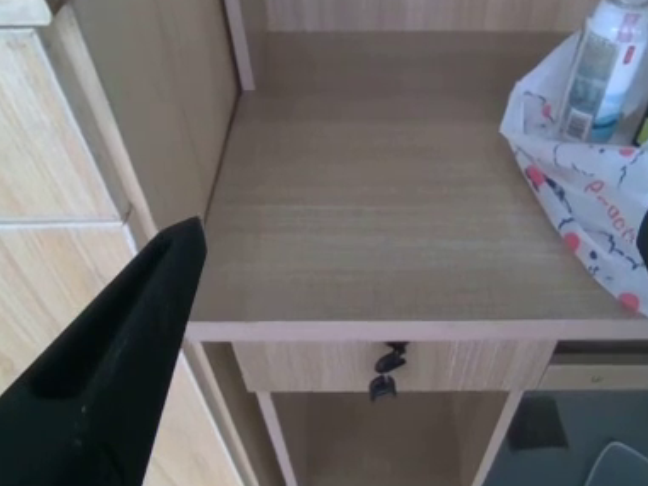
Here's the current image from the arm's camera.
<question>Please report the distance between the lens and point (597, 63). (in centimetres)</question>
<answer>Roughly 45.0 centimetres</answer>
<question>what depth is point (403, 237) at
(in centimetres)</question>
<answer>Roughly 48.5 centimetres</answer>
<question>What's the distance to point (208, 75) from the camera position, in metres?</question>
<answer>Roughly 0.526 metres</answer>
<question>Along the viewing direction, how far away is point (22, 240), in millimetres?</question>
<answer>Roughly 378 millimetres</answer>
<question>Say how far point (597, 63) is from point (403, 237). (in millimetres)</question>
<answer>Roughly 216 millimetres</answer>
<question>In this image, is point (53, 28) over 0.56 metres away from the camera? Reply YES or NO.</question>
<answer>NO</answer>
